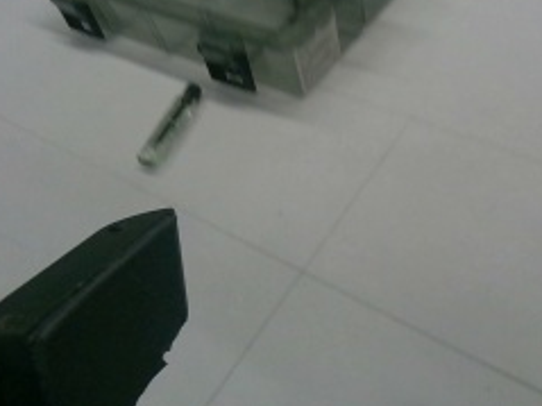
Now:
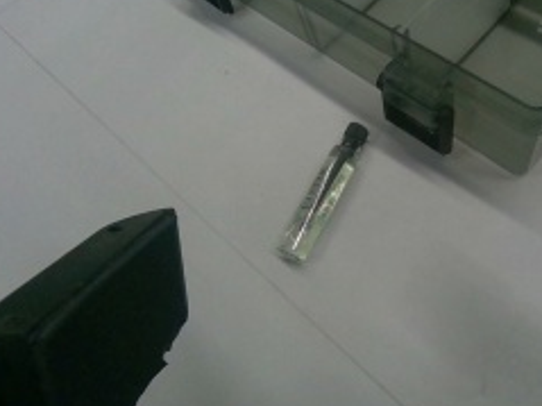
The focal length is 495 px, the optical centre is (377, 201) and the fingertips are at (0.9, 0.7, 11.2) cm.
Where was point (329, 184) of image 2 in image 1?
[175, 118]
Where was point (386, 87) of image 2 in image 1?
[203, 50]
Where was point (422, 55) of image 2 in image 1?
[222, 24]
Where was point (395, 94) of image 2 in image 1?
[209, 51]
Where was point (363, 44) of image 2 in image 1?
[186, 25]
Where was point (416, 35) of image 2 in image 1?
[214, 10]
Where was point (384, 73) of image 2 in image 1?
[199, 41]
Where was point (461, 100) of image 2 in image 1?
[249, 47]
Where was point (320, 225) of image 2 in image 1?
[169, 142]
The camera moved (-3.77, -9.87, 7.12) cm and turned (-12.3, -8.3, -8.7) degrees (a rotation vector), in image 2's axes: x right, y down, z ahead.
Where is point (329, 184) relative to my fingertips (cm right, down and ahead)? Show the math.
In image 1: (175, 118)
Lens distortion: small
Without the rotation = (175, 118) rotated by (12.3, 8.3, 8.7) degrees = (267, -16)
Shift in y = -16 - 184 = -200 px
Pixels from centre = -16 - 201 = -217 px
Depth = (focal length × move down - pixels from centre × move ahead) / shift = (495 × (-9.87) - (-217) × 7.12) / (-200) = (-4885.65 - (-1545.04)) / (-200) = -3340.61 / (-200) = 16.7 cm
Right of the camera = (x - centre x) × depth / focal length = (329 - 377) × 16.7 / 495 = -1.6 cm
Down from the camera = (y - centre y) × depth / focal length = (184 - 201) × 16.7 / 495 = -0.6 cm
From the fingertips = (right, down, depth) - fingertips = (-1.6, -0.6, 16.7) - (0.9, 0.7, 11.2) = (-2.5, -1.3, 5.5) cm
Between the fingers? no
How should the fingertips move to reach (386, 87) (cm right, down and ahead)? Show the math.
In image 1: (203, 50)
Lens distortion: small
Without the rotation = (203, 50) rotated by (12.3, 8.3, 8.7) degrees = (301, -89)
Shift in y = -89 - 87 = -176 px
Pixels from centre = -89 - 201 = -290 px
Depth = (focal length × move down - pixels from centre × move ahead) / shift = (495 × (-9.87) - (-290) × 7.12) / (-176) = (-4885.65 - (-2064.8)) / (-176) = -2820.85 / (-176) = 16.0 cm
Right of the camera = (x - centre x) × depth / focal length = (386 - 377) × 16.0 / 495 = 0.3 cm
Down from the camera = (y - centre y) × depth / focal length = (87 - 201) × 16.0 / 495 = -3.7 cm
From the fingertips = (right, down, depth) - fingertips = (0.3, -3.7, 16.0) - (0.9, 0.7, 11.2) = (-0.6, -4.4, 4.8) cm
Between the fingers? no
